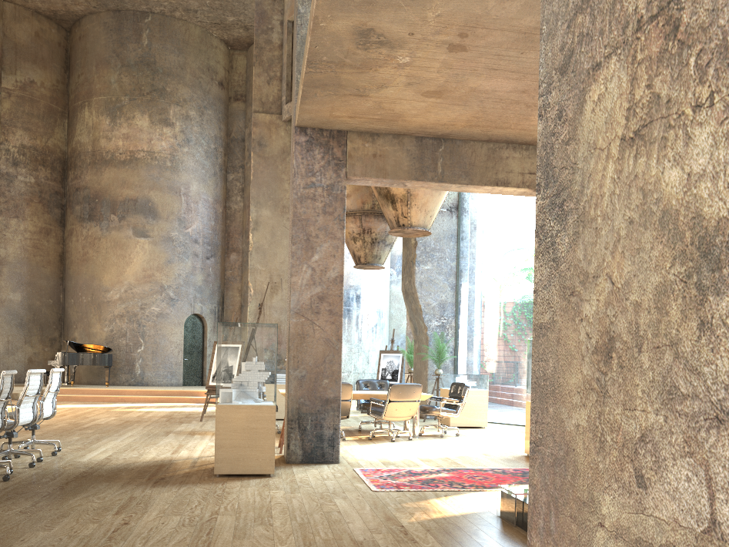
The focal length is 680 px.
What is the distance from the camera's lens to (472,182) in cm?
829

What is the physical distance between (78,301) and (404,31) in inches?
702

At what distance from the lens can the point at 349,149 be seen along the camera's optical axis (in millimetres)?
8103

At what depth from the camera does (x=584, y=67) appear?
1.14m

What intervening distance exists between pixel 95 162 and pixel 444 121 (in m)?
16.2

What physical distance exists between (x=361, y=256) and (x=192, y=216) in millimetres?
6892

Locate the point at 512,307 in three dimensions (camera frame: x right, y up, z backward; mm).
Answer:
(7101, -1614, -32539)

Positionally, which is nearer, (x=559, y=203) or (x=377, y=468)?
(x=559, y=203)

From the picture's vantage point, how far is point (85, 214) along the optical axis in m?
21.1

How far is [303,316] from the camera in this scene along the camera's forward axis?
777 centimetres

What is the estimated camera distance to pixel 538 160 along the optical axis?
1304mm

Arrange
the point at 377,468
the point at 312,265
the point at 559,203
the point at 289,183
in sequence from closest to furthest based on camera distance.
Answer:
the point at 559,203 → the point at 377,468 → the point at 312,265 → the point at 289,183

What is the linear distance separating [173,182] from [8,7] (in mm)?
6862

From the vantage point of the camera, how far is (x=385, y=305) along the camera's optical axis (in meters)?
22.9

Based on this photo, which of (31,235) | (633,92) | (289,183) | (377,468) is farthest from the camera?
(31,235)

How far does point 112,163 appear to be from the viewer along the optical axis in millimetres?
20985

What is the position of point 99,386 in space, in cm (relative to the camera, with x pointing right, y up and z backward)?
(-768, -326, -1941)

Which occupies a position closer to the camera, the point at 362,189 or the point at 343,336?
the point at 362,189

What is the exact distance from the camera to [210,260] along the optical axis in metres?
22.0

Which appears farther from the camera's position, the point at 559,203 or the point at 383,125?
the point at 383,125

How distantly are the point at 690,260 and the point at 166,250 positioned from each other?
21129mm

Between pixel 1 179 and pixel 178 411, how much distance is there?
34.3 ft

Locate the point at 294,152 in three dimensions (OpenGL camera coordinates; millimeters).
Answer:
(-799, 1365, -8001)
